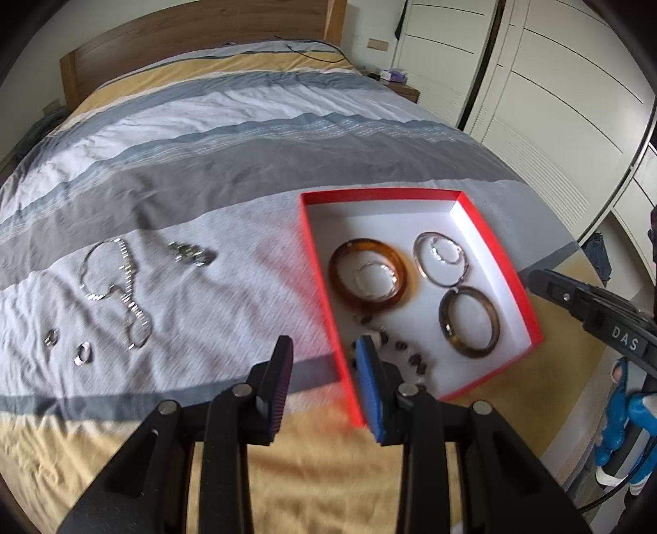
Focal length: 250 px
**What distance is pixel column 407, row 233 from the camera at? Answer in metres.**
0.267

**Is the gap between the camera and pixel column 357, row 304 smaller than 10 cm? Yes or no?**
no

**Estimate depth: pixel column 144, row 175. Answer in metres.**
0.281

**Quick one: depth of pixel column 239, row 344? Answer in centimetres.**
18.3

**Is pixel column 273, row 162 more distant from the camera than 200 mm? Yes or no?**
yes

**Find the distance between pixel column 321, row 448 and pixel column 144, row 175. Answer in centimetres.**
40.2

